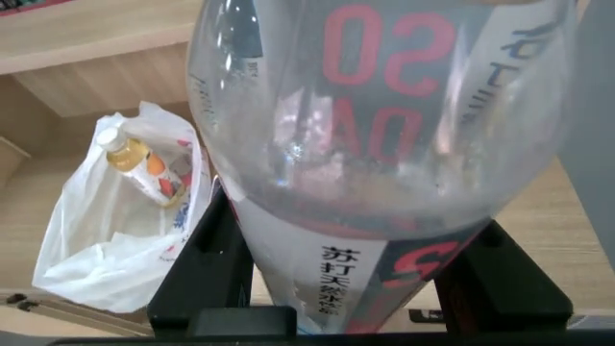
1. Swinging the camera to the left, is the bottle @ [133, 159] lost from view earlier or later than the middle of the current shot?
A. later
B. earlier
A
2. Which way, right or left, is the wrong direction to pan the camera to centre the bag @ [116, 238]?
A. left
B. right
B
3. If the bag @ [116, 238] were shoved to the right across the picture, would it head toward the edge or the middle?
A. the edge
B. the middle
B
